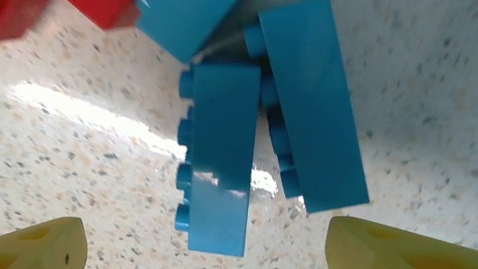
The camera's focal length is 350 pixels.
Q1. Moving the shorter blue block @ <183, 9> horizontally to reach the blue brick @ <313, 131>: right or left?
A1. Right.

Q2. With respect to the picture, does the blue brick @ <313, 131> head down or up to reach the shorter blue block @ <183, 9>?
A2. Up.

